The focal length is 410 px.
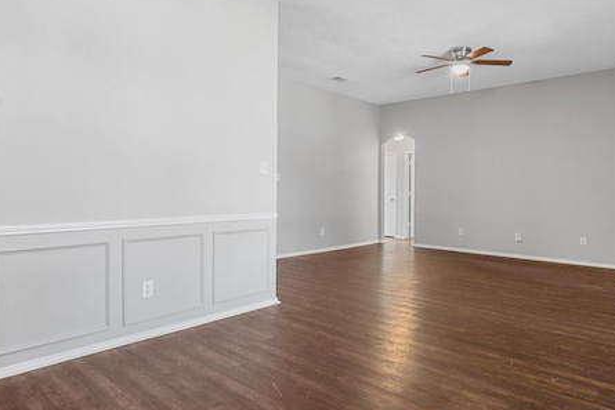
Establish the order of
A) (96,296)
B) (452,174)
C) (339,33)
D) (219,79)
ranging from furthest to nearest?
(452,174) → (339,33) → (219,79) → (96,296)

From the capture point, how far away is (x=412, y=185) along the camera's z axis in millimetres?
9160

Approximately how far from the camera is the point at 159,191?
314cm

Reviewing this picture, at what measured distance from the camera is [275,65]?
12.6 feet

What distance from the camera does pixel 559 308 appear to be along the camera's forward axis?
3.74m

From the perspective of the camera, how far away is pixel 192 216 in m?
3.35

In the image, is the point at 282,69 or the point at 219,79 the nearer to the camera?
the point at 219,79

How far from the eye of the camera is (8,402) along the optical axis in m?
2.27

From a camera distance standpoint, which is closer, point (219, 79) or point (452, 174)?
point (219, 79)

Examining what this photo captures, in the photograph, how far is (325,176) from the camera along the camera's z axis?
23.9ft

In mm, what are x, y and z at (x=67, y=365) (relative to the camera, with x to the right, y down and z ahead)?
(-1488, 992, 2713)

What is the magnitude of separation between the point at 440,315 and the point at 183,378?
7.17 ft

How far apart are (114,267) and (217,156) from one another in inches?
45.2

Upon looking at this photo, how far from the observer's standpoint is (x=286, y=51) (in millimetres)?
5189

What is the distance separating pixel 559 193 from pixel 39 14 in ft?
21.8

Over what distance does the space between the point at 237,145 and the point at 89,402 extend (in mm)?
2123

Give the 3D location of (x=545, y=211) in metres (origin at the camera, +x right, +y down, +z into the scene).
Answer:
(3.80, 0.10, 6.23)

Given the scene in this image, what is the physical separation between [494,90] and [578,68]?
1382 millimetres

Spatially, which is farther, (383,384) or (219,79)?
(219,79)

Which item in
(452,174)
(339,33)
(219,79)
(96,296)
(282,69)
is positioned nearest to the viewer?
(96,296)

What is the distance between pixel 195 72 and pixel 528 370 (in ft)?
10.4

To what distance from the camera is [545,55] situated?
497 cm

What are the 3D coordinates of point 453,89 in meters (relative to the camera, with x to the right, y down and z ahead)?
(2.55, -2.02, 6.79)
